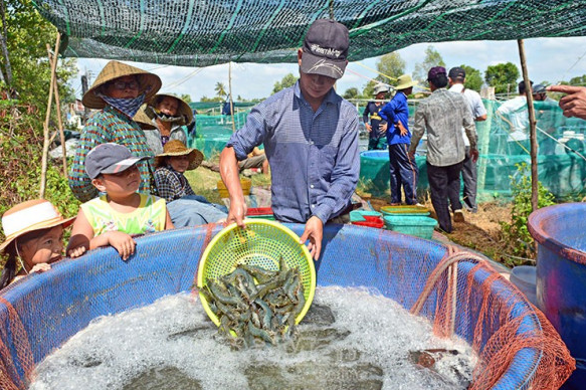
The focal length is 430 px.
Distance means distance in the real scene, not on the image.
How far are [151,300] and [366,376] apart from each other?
5.37ft

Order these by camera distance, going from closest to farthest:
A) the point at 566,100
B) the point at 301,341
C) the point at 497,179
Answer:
1. the point at 566,100
2. the point at 301,341
3. the point at 497,179

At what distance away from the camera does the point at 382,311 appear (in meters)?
2.96

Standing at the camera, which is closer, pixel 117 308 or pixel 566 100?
pixel 566 100

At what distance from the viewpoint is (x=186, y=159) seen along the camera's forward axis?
4507mm

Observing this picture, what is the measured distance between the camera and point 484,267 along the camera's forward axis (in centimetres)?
242

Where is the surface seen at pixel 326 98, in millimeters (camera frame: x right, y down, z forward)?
(224, -657, 2924)

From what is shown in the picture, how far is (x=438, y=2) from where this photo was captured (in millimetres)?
3640

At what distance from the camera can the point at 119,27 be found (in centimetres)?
410

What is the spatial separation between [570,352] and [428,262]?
2.88 feet

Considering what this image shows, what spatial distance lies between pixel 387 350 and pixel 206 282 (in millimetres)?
1173

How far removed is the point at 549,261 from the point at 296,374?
1595 millimetres

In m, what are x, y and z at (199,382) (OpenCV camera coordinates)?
(-0.51, 1.02, 2.36)

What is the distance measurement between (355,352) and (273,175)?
1.28 meters

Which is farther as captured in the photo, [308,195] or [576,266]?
[308,195]

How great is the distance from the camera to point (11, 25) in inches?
431

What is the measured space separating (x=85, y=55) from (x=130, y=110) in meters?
4.01

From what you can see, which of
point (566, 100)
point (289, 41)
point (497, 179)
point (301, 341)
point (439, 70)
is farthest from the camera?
point (497, 179)

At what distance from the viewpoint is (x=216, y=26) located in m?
4.34

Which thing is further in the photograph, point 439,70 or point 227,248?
point 439,70

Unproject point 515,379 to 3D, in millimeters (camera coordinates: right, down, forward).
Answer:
(806, 669, 1582)

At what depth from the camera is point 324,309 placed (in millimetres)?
3072

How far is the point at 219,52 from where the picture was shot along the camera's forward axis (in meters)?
5.65
